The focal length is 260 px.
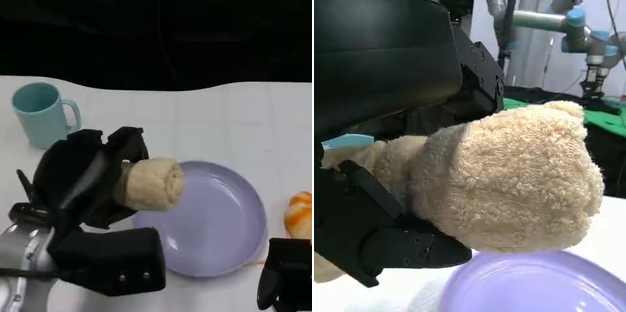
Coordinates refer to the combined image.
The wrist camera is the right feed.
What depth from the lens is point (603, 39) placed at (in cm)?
108.5

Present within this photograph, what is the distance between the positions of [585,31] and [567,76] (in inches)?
32.54

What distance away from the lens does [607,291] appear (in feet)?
0.83

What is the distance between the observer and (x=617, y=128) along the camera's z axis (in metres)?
0.79

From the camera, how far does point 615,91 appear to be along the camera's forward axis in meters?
1.68

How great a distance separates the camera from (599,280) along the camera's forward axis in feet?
0.86

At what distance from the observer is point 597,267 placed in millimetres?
270

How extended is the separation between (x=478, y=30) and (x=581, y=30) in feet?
2.80

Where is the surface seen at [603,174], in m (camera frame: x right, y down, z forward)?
(0.431, 0.060, 0.829)

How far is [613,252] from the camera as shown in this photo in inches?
13.76

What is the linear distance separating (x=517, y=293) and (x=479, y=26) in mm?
1797

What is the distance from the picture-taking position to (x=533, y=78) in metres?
1.96

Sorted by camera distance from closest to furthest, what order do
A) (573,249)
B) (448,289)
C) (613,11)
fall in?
(448,289)
(573,249)
(613,11)

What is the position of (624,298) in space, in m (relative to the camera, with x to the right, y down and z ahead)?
(0.146, 0.135, 0.240)

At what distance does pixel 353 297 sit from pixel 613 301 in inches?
9.87

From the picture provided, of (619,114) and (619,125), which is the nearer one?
(619,125)

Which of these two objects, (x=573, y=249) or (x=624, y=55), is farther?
(x=624, y=55)
